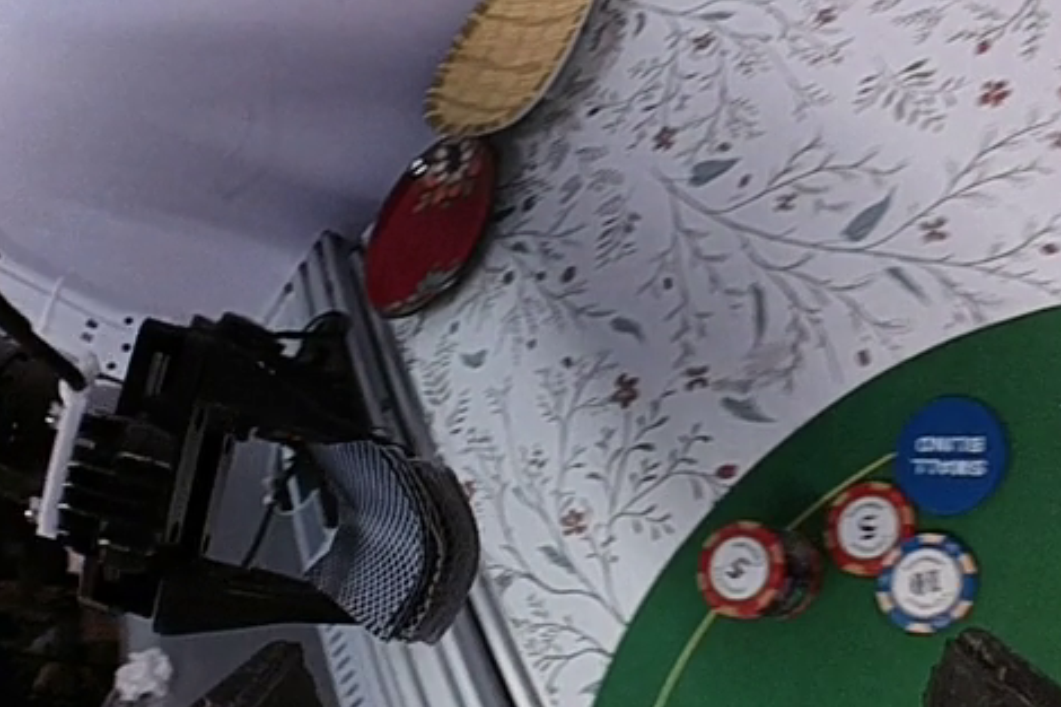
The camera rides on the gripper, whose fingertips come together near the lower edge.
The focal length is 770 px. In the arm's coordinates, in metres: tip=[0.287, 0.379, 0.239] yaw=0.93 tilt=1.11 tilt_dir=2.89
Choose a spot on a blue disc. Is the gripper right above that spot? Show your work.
Blue disc: pixel (956, 439)
Where the gripper would land: (990, 664)
Gap right in the image ≈ 0.001 m
Gap up in the image ≈ 0.093 m
Image right, in the arm's axes = (cos(yaw), sin(yaw)) = (cos(0.93), sin(0.93)) = (0.598, 0.802)
Image up, in the arm's axes = (-sin(yaw), cos(yaw)) = (-0.802, 0.598)
Move = gap right · image right + gap up · image up = 0.001 · (0.598, 0.802) + 0.093 · (-0.802, 0.598) = (-0.074, 0.056) m
Goal = tip + move = (0.287, 0.379) + (-0.074, 0.056) = (0.213, 0.435) m
Length of the move = √((-0.074)² + 0.056²) = 0.093 m
Lined up (within 0.02 m)? 0.093 ≥ 0.02, so no
